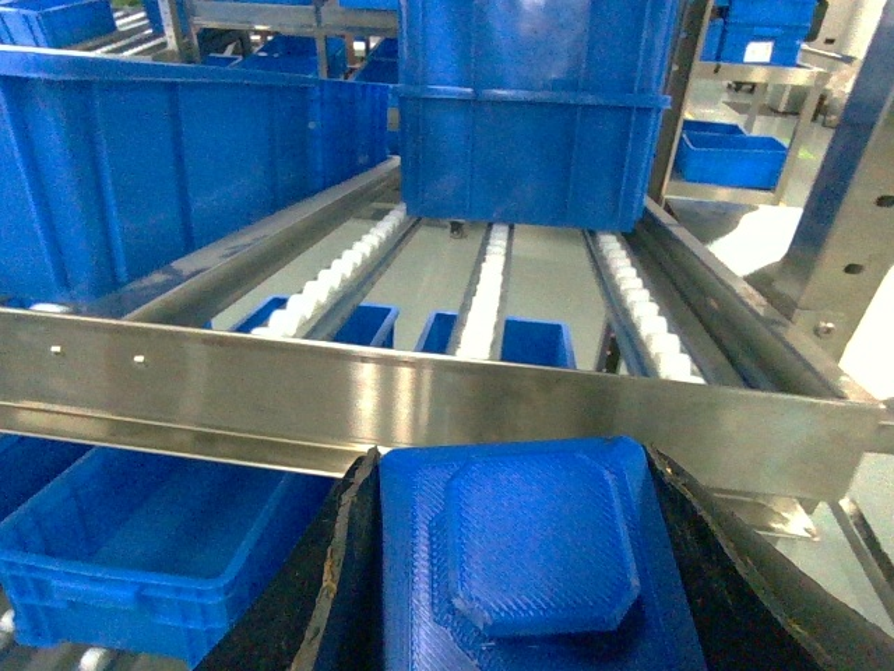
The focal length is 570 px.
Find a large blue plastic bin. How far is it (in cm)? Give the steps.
Location: (525, 112)
Opposite edges: (399, 108), (661, 116)
Span in the image = sqrt((661 - 399)^2 + (116 - 108)^2) = 262 px
Actual span: about 32.6 cm
Depth = focal length * actual span / span in the image = 570 * 32.6 / 262 = 70.9 cm
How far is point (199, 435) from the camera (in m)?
0.383
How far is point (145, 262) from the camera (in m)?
0.454
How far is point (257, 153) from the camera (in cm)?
63.8
